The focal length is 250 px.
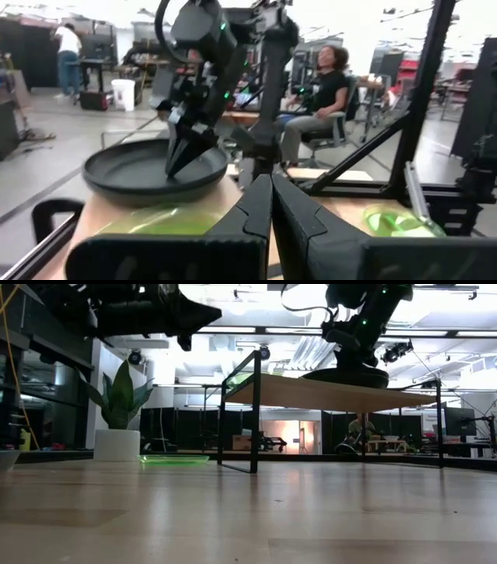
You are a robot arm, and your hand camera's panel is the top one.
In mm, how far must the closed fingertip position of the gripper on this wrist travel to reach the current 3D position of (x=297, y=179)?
601

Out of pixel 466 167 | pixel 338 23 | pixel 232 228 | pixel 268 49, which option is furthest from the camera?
pixel 338 23

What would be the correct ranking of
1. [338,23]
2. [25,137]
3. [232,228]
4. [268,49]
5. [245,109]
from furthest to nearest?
[338,23]
[25,137]
[245,109]
[268,49]
[232,228]

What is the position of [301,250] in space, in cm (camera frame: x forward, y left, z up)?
(6.4, -1.3, -2.8)

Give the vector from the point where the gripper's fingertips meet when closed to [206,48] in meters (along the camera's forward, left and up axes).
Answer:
(0.193, 0.063, 0.132)

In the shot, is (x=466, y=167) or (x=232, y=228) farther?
(x=466, y=167)

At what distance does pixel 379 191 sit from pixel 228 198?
50.4cm

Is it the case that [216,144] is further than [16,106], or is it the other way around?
[16,106]

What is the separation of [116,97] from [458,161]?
5731 mm

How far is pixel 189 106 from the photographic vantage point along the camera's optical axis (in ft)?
1.12

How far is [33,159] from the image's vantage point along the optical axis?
2.69 metres

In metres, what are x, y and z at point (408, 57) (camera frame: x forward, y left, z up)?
(4.611, -2.939, 1.558)

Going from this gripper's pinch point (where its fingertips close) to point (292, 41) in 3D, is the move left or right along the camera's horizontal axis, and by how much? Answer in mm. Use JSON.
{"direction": "right", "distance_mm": 92}

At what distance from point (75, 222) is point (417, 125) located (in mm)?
779

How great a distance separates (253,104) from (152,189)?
5.129 ft

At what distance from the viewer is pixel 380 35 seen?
4.59 metres

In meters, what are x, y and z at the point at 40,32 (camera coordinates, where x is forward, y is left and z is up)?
(4.429, 3.745, 1.954)

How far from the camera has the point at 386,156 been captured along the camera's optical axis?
134.46 inches

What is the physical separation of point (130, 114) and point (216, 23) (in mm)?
5036

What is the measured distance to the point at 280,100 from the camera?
0.62m

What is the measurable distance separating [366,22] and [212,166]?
17.064 ft

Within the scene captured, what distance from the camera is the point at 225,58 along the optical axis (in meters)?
0.34

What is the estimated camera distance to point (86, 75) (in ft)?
15.54

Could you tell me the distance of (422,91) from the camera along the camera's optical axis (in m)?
0.59

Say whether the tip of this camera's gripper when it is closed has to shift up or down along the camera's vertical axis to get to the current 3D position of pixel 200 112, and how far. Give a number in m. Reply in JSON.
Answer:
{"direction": "up", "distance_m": 0.060}

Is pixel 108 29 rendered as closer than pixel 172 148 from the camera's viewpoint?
No

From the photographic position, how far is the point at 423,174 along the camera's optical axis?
2.85m
